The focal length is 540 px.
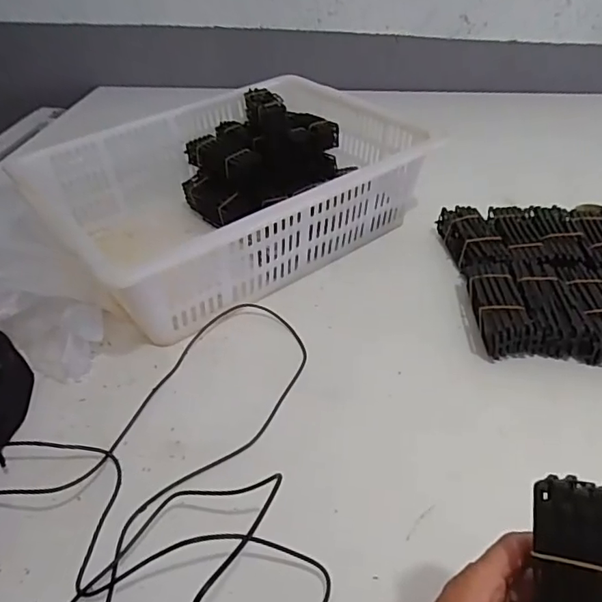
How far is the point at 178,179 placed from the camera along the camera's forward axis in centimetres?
87.9

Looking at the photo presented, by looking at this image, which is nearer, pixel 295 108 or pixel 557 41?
pixel 295 108

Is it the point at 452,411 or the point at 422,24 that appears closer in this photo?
the point at 452,411

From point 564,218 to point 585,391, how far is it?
273 mm

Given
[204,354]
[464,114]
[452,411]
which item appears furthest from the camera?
[464,114]

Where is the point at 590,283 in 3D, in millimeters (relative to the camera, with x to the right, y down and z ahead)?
(330, -19, 610)

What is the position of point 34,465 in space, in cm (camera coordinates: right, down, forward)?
(-26.7, 16.5, 54.4)

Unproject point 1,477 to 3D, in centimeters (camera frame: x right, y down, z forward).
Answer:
(-28.4, 16.7, 51.7)

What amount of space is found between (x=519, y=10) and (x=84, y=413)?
1.127 metres

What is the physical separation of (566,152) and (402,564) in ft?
2.721

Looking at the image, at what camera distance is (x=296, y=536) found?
442 mm

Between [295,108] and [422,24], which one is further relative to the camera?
[422,24]

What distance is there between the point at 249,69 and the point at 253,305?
0.831 m

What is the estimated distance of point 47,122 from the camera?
134.9cm

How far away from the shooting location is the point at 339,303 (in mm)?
678

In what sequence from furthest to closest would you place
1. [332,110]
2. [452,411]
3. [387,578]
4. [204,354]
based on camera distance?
[332,110], [204,354], [452,411], [387,578]

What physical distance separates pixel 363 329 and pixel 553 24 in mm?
893

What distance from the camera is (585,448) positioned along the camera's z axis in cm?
49.7

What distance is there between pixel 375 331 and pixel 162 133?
0.478 metres

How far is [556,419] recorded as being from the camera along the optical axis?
0.522 m

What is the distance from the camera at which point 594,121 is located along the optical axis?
1072 mm

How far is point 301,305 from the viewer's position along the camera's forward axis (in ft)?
2.227

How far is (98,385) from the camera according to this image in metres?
0.598
